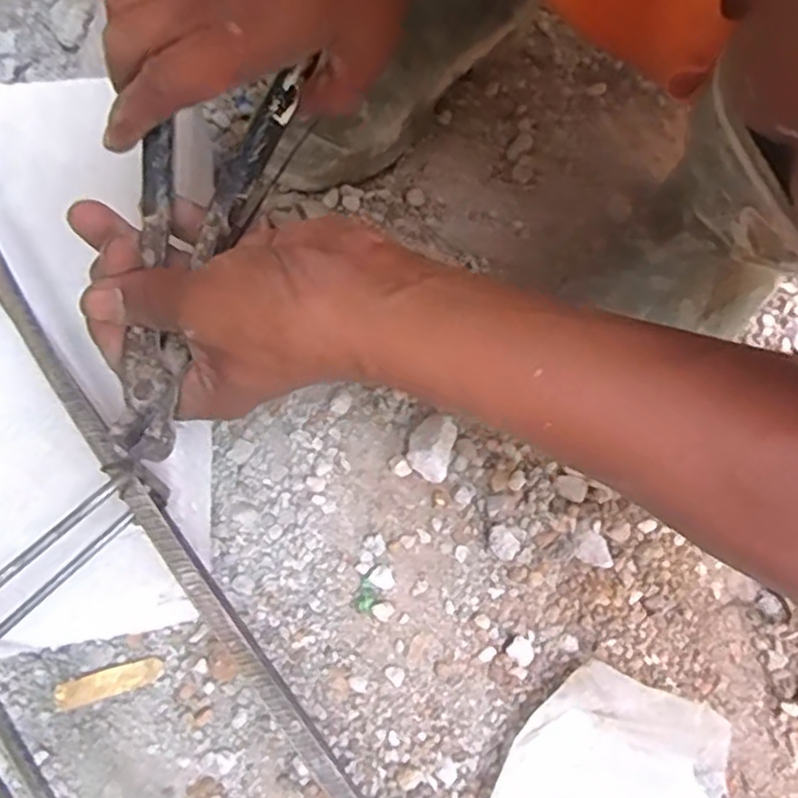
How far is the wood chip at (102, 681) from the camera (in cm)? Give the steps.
Endpoints: (54, 699), (164, 666)
Real span ≈ 6.3 cm
Span in pixels = √((164 − 54)² + (699 − 666)²) = 115 px
Focal length ≈ 710 px
Depth = focal length × real span / span in pixels = 710 × 6.3 / 115 = 38.9 cm
